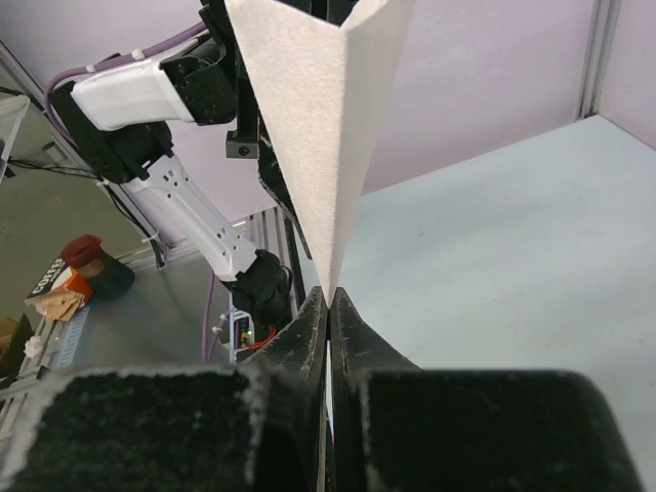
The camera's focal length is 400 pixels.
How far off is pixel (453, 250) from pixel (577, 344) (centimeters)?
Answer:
25
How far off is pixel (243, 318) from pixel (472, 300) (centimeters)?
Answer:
40
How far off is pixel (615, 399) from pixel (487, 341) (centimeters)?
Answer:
16
